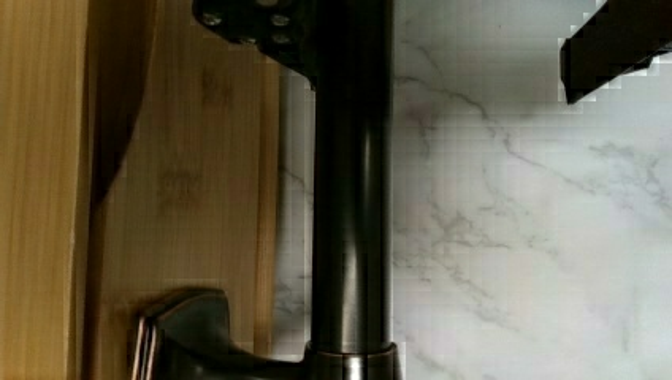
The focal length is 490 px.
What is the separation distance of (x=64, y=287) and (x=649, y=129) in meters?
0.21

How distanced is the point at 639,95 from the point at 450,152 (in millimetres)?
79

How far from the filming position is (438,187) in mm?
214

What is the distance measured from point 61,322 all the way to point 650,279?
205 millimetres

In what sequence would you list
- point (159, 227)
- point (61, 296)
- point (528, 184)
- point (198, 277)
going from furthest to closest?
point (528, 184) > point (198, 277) > point (159, 227) > point (61, 296)

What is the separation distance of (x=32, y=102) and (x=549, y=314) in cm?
19.3

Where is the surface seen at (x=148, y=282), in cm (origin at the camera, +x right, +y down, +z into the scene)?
(-4.9, 2.5, 12.4)

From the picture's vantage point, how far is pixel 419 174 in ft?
0.71

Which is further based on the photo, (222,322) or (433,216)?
(433,216)

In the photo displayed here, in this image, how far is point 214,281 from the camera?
0.16 m

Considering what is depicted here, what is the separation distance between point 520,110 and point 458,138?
2.8 centimetres

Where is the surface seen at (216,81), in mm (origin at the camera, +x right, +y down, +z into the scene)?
(-42, -34, 163)

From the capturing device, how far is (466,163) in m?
0.21

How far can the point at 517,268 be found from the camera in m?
0.21

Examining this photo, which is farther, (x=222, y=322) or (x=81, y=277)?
(x=222, y=322)

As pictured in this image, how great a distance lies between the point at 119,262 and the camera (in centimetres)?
11.2

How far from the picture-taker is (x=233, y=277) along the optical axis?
0.18 meters

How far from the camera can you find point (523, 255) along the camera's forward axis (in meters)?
0.21

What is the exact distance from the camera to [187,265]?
14.4 cm

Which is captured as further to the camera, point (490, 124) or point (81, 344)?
point (490, 124)

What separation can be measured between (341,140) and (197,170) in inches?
1.95

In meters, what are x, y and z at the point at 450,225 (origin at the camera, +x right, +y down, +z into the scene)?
(0.047, 0.018, 0.212)

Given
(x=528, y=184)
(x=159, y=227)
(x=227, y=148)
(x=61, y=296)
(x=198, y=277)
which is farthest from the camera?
(x=528, y=184)
